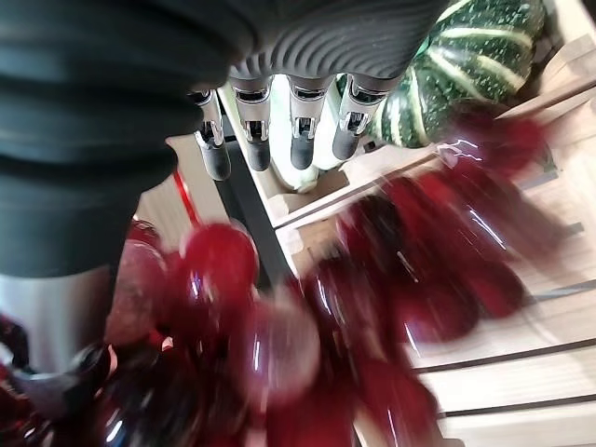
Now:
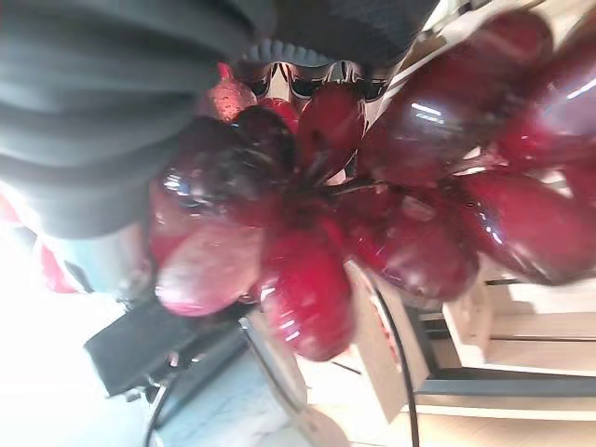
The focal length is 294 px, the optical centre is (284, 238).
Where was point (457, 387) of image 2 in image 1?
out of view
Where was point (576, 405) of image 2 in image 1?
out of view
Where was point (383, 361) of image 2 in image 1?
out of view
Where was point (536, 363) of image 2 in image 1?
out of view
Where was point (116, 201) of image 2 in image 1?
moved
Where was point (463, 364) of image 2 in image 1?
out of view
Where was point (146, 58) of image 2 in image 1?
on the gripper
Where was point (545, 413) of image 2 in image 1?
out of view
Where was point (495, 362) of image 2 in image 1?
out of view
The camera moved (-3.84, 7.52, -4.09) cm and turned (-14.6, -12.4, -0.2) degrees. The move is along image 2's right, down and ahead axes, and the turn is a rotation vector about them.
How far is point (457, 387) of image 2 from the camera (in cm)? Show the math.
Same point in image 1: out of view, so can't triangulate
Estimated depth ~ 49.4 cm
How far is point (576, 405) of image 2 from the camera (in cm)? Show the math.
Same point in image 1: out of view, so can't triangulate
Estimated depth ~ 40.4 cm
